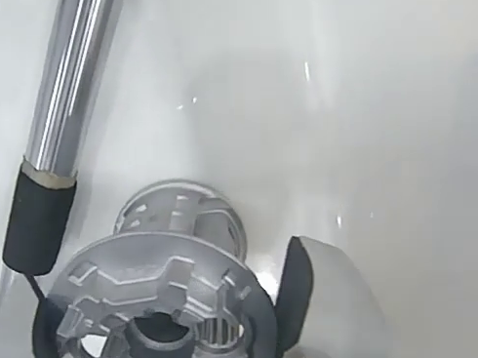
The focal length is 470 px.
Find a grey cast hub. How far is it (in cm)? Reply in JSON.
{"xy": [170, 296], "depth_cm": 10.4}
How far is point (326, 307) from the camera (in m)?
0.10
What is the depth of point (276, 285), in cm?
17.2
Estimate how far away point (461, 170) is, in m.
0.15
